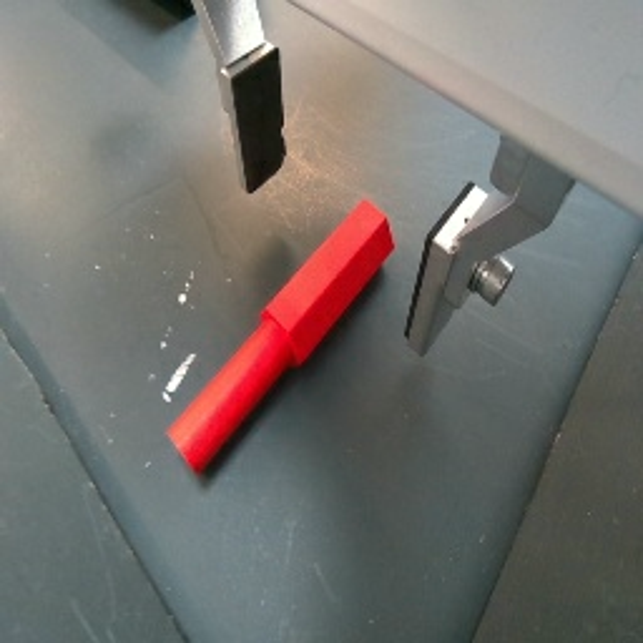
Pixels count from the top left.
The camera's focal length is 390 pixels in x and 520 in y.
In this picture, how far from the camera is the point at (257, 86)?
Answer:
0.152m.
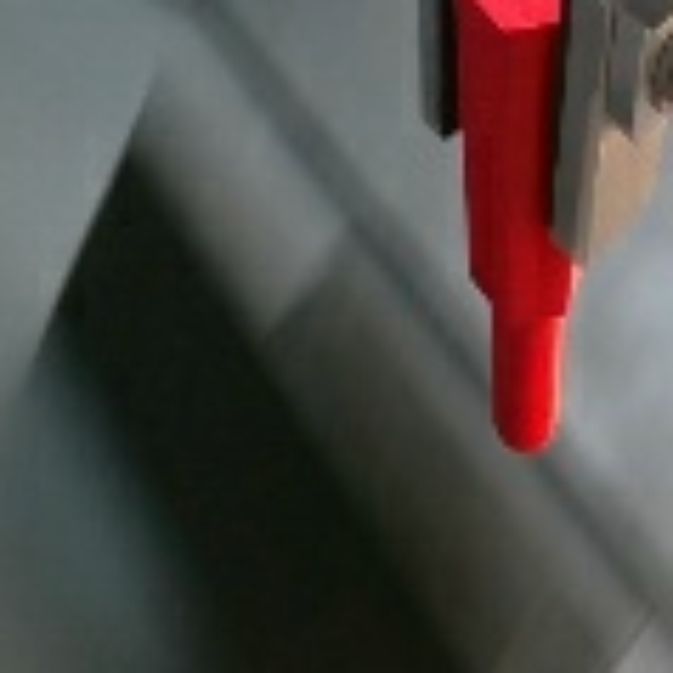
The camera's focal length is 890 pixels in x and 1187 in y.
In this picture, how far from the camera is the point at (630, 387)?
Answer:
0.392m.
